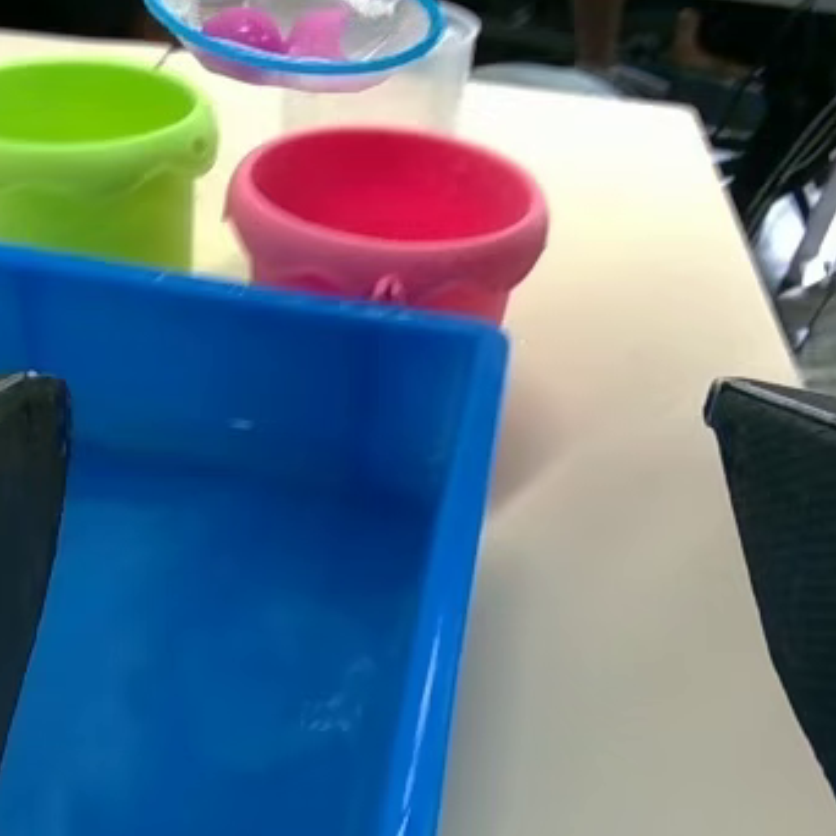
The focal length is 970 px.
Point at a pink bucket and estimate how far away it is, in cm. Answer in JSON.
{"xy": [414, 218], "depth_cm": 37.5}
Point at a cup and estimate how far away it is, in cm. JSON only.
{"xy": [77, 157], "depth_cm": 33.4}
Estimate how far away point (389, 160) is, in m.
0.370
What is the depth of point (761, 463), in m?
0.090
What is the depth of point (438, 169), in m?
0.367
